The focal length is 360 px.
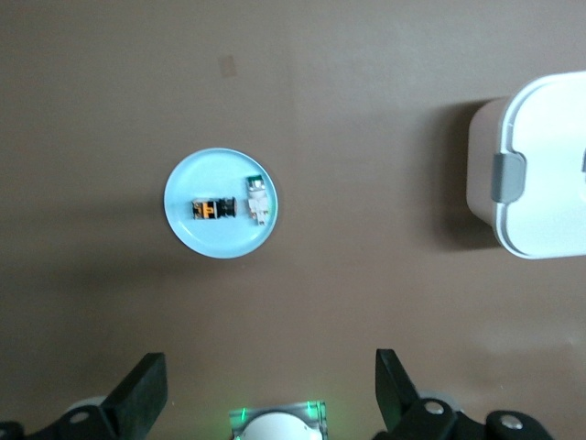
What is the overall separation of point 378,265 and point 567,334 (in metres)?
0.425

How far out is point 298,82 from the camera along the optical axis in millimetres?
556

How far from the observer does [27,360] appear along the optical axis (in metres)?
0.666

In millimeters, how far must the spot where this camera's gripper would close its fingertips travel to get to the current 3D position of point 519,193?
437

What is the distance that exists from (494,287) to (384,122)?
382mm

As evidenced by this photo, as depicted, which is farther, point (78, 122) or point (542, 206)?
point (78, 122)

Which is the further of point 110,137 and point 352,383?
point 352,383

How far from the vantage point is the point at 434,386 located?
0.726 meters

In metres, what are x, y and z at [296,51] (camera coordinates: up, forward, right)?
(0.265, 0.544, 0.000)

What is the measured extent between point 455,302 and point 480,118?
341mm

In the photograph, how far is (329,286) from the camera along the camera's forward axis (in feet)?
2.145

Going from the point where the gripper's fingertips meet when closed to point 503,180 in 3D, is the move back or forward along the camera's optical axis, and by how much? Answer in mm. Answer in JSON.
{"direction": "forward", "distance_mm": 292}

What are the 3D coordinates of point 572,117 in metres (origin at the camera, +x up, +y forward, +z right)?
(0.132, 0.439, 0.346)

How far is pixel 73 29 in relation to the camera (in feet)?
1.712

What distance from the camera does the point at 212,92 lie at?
1.817 feet

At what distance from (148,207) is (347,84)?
385 mm

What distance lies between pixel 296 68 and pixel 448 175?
0.311m

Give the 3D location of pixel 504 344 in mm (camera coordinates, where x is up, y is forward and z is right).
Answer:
(-242, 706, 420)

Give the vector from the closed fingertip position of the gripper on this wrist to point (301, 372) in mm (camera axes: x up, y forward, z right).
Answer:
(-233, 538, 22)

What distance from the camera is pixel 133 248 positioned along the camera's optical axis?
2.023 feet

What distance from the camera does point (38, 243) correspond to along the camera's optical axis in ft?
1.987

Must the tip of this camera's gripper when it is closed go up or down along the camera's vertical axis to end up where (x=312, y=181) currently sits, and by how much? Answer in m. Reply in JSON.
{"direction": "up", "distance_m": 0.134}

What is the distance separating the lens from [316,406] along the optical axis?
2.385 feet

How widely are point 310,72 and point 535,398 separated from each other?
799 millimetres

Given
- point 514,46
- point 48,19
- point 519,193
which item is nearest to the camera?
point 519,193

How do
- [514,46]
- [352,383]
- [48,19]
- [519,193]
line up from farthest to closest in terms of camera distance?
[352,383] → [514,46] → [48,19] → [519,193]

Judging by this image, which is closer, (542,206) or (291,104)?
(542,206)
